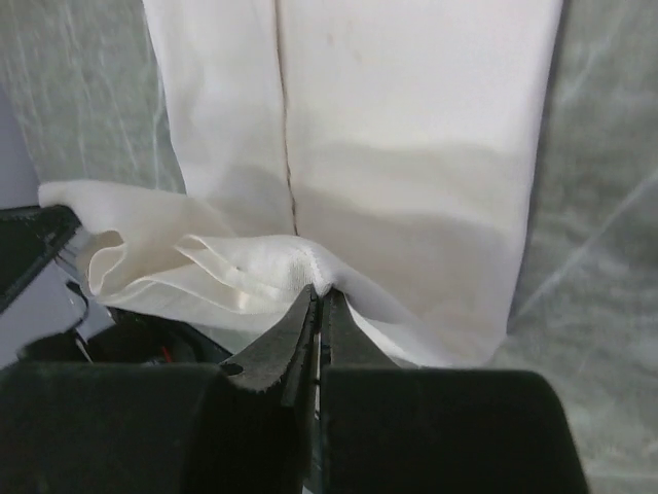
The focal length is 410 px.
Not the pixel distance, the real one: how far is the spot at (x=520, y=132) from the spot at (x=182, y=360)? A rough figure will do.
44 cm
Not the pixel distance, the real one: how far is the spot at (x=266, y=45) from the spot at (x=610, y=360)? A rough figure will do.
23 cm
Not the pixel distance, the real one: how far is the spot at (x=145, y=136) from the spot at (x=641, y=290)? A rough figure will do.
35 cm
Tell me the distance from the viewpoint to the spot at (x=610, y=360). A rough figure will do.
17 cm
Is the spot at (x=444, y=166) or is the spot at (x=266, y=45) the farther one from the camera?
The spot at (x=266, y=45)
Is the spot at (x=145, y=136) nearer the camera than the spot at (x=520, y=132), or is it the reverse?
The spot at (x=520, y=132)
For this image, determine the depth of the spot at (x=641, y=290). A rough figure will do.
15 cm
